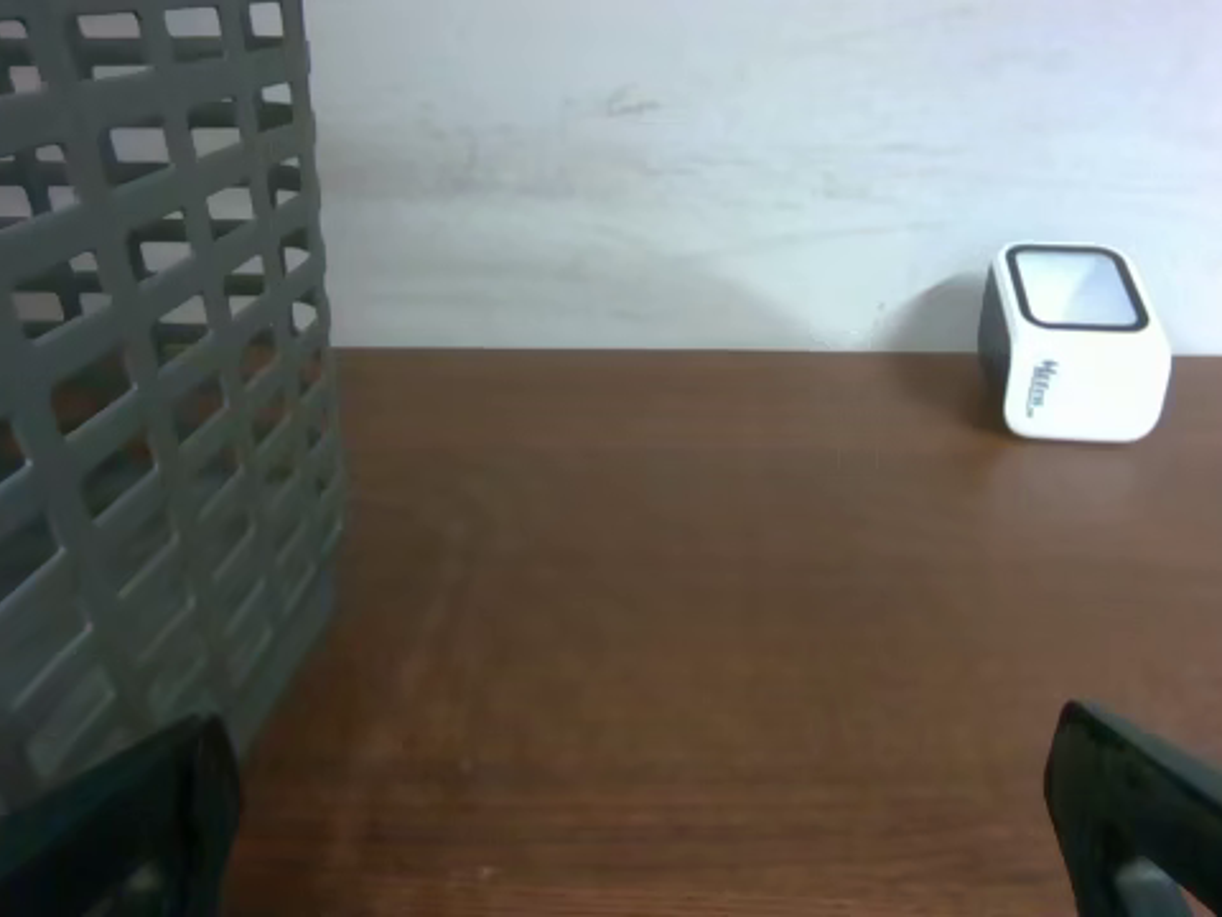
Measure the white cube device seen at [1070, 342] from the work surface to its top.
85mm.
